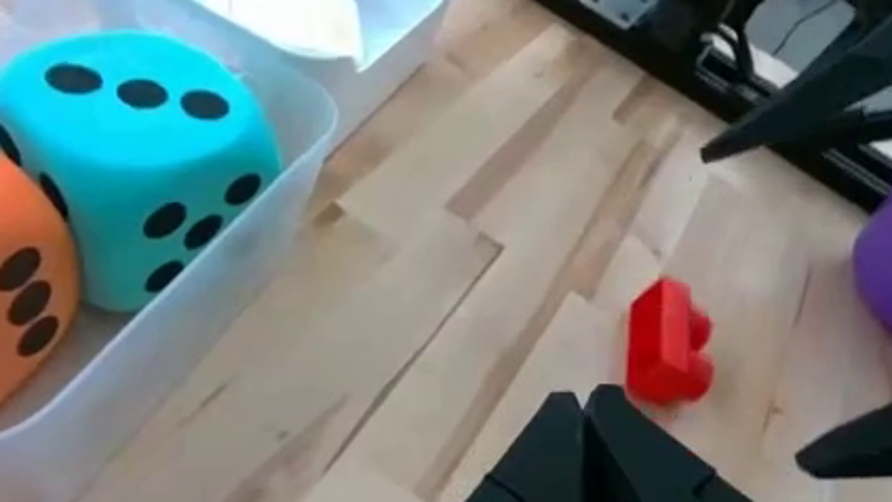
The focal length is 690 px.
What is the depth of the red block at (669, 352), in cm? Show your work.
Physical size ≈ 6.8 cm
Edges: (669, 279), (669, 406)
Apparent size = 406 − 279 = 127 px
Distance from the camera = focal length × physical size ÷ apparent size = 690 × 6.8 ÷ 127 = 36.9 cm
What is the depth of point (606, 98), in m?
0.533
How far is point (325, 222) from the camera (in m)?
0.355
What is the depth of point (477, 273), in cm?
37.1
